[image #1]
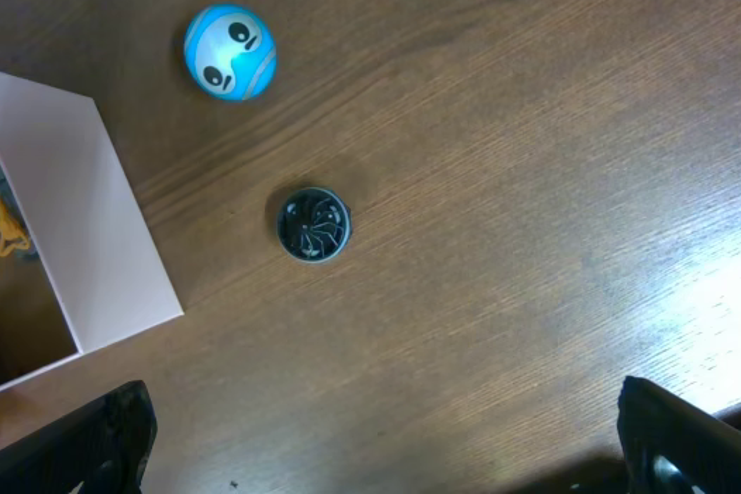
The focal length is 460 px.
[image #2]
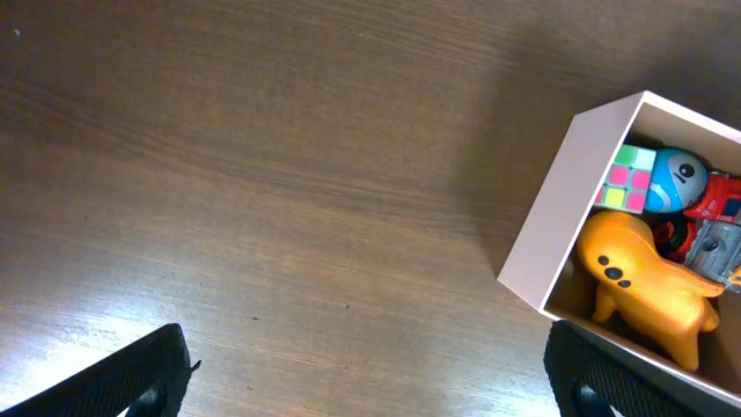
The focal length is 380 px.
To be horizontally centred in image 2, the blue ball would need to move left.
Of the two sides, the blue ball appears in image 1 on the left.
